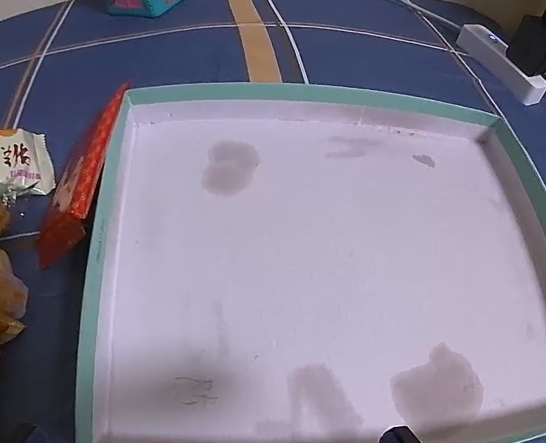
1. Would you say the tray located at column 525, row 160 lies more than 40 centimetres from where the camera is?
no
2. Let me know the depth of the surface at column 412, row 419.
17.7 centimetres
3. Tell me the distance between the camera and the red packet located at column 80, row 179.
19.3 centimetres
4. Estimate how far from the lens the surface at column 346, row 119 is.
28.9 centimetres
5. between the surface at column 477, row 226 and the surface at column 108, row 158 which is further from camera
the surface at column 477, row 226
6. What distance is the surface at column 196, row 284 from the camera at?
20.6 centimetres
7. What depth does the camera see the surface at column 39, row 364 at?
17.1 centimetres
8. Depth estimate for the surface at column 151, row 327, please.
18.9 centimetres
